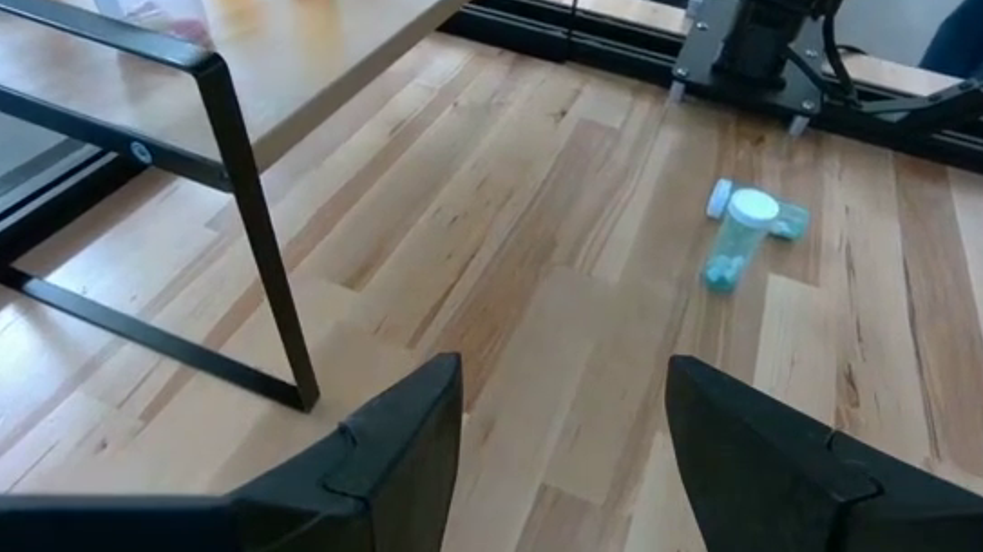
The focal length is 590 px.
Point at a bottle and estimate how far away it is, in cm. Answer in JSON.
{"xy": [753, 207], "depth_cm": 32.8}
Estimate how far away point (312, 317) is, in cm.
32.4
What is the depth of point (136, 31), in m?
0.160
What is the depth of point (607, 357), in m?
0.324
